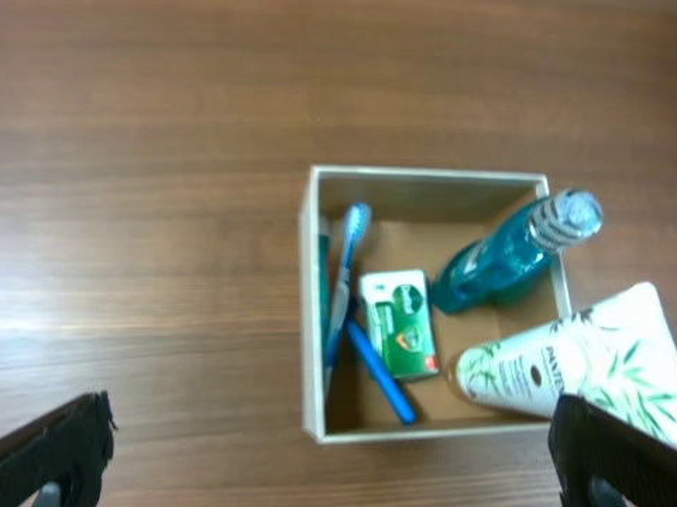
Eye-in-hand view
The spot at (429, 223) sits 445 mm from the camera.
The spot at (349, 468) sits 370 mm from the camera.
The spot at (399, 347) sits 377 mm from the camera.
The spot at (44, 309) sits 370 mm from the camera.
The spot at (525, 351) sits 292 mm from the camera.
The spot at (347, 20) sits 508 mm from the camera.
